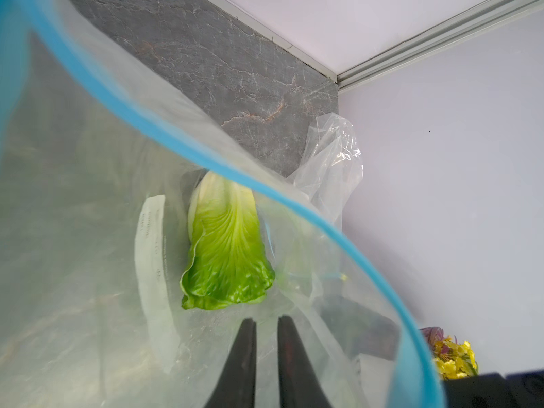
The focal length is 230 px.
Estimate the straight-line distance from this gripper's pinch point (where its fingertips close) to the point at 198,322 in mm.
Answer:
285

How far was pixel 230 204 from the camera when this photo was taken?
11.06 inches

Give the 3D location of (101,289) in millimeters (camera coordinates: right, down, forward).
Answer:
(-196, 91, 256)

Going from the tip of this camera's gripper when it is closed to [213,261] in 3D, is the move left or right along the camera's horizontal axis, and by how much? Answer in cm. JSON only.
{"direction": "left", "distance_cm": 6.2}

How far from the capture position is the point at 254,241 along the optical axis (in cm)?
27.7

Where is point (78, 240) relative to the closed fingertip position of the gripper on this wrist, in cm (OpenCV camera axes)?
(-20.8, -1.2, 14.6)

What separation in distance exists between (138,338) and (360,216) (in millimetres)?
569

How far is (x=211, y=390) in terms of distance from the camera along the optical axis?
0.348 meters

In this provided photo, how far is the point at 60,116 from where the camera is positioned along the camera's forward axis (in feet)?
0.766

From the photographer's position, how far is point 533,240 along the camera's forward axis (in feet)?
1.451

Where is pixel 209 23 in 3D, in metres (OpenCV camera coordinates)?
(-0.101, -0.274, 0.362)

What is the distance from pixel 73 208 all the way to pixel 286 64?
0.449m

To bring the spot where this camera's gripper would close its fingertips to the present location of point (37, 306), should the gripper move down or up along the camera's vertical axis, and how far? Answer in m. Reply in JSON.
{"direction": "down", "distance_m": 0.046}

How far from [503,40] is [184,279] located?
0.694 m

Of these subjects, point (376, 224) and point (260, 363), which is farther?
point (376, 224)

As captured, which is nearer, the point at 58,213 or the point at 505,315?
the point at 58,213

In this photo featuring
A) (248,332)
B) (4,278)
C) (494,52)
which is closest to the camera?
(248,332)

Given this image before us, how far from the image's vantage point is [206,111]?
35.4 centimetres

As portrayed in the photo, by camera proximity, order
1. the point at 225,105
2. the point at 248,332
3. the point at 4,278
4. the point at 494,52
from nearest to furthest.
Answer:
the point at 248,332 < the point at 4,278 < the point at 225,105 < the point at 494,52

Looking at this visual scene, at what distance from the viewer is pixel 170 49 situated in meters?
0.316

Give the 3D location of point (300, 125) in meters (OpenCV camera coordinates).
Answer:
(0.062, -0.166, 0.514)

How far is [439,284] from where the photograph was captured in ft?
1.754

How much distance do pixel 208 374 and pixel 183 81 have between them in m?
0.411

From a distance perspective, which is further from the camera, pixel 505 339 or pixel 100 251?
pixel 505 339

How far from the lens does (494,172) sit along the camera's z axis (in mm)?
473

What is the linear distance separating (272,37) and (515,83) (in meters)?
0.474

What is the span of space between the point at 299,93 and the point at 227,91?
7.86 inches
